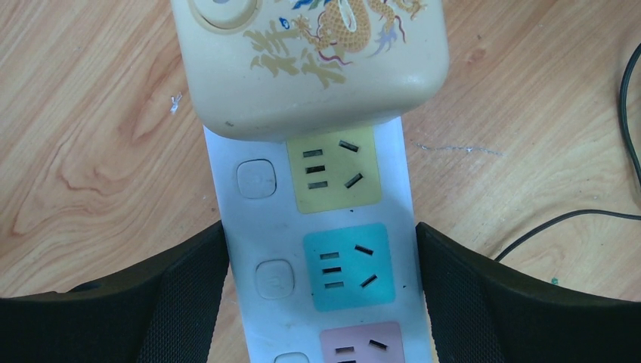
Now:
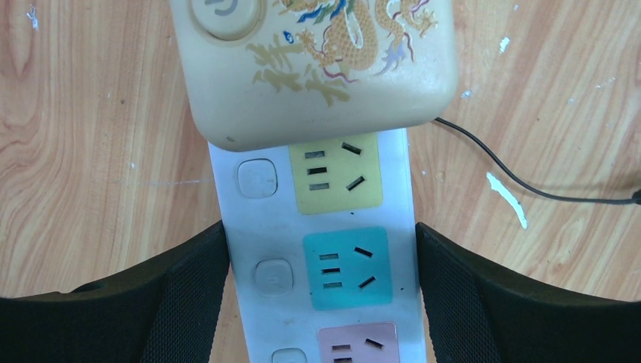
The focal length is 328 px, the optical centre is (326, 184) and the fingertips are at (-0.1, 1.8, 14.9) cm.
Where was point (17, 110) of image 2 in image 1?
[112, 165]
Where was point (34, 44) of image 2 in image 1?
[163, 122]
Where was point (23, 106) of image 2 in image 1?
[121, 164]
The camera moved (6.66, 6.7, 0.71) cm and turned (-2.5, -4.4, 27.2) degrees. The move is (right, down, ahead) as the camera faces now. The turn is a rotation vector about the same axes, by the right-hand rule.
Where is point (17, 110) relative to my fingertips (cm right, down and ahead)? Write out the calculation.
Same point in image 1: (112, 165)
Lens distortion: small
With the camera's turn undone = (112, 165) rotated by (2.5, 4.4, -27.2) degrees = (157, 242)
Disparity in x = 157 - 17 = 140 px
Pixels from centre = 157 - 326 = -169 px
Depth = (focal length * move right - pixels from centre * move ahead) / disparity = (328 * 6.66 - (-169) * 0.71) / 140 = (2184.48 - (-119.99)) / 140 = 2304.47 / 140 = 16.5 cm
Right of the camera ~ -15.8 cm
Down from the camera ~ -3.8 cm
Offset = (right, down, depth) - fingertips = (-15.8, -3.8, 16.5) - (-0.1, 1.8, 14.9) = (-15.7, -5.6, 1.6) cm
Between the fingers? no
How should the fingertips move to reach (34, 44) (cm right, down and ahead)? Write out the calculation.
Same point in image 1: (163, 122)
Lens distortion: small
With the camera's turn undone = (163, 122) rotated by (2.5, 4.4, -27.2) degrees = (179, 183)
Disparity in x = 179 - 34 = 145 px
Pixels from centre = 179 - 326 = -147 px
Depth = (focal length * move right - pixels from centre * move ahead) / disparity = (328 * 6.66 - (-147) * 0.71) / 145 = (2184.48 - (-104.37)) / 145 = 2288.85 / 145 = 15.8 cm
Right of the camera ~ -14.3 cm
Down from the camera ~ -6.8 cm
Offset = (right, down, depth) - fingertips = (-14.3, -6.8, 15.8) - (-0.1, 1.8, 14.9) = (-14.2, -8.6, 0.9) cm
Between the fingers? no
